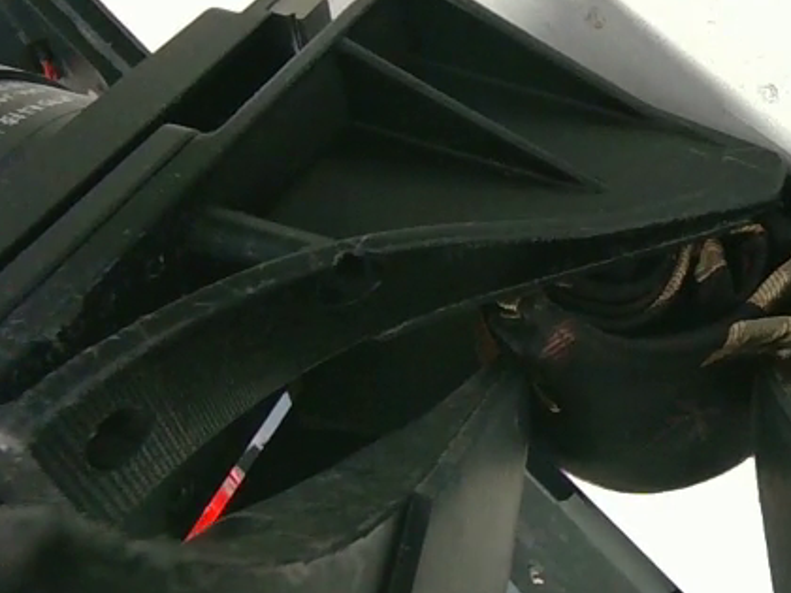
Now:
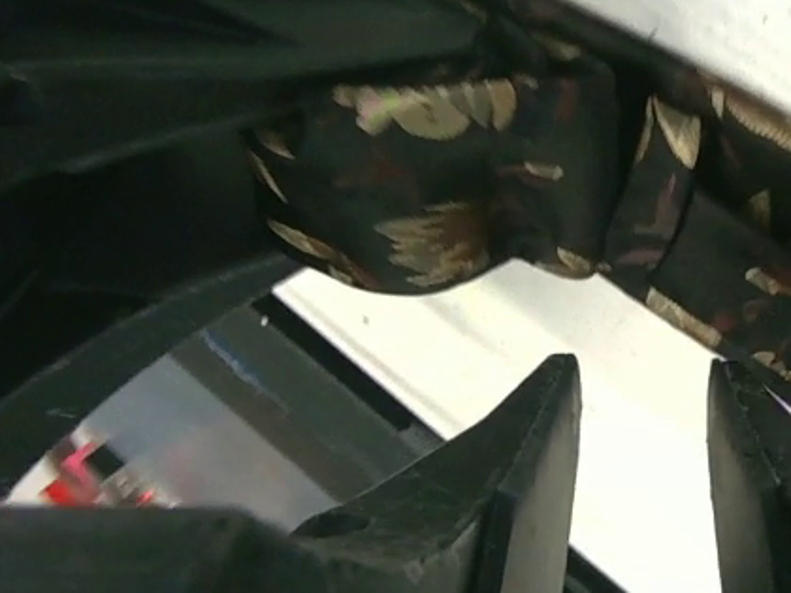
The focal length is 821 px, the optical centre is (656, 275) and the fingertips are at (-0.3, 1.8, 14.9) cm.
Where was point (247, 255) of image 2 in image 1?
[459, 381]
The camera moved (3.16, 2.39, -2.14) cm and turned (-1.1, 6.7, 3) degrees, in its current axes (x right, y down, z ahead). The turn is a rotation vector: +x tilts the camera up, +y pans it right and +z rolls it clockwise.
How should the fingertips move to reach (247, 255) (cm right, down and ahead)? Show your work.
Same point in image 1: (459, 381)
Lens distortion: small
With the camera's turn undone = (459, 381) rotated by (1.1, -6.7, -3) degrees = (360, 382)
Disparity in y = 382 − 255 = 127 px
Pixels from centre = 382 − 275 = 107 px
Depth = (focal length × move down − pixels from centre × move ahead) / disparity = (821 × 2.39 − 107 × (-2.14)) / 127 = (1962.19 − (-228.98)) / 127 = 2191.17 / 127 = 17.3 cm
Right of the camera = (x − centre x) × depth / focal length = (247 − 656) × 17.3 / 821 = -8.6 cm
Down from the camera = (y − centre y) × depth / focal length = (255 − 275) × 17.3 / 821 = -0.4 cm
From the fingertips = (right, down, depth) − fingertips = (-8.6, -0.4, 17.3) − (-0.3, 1.8, 14.9) = (-8.3, -2.2, 2.4) cm
Between the fingers? no
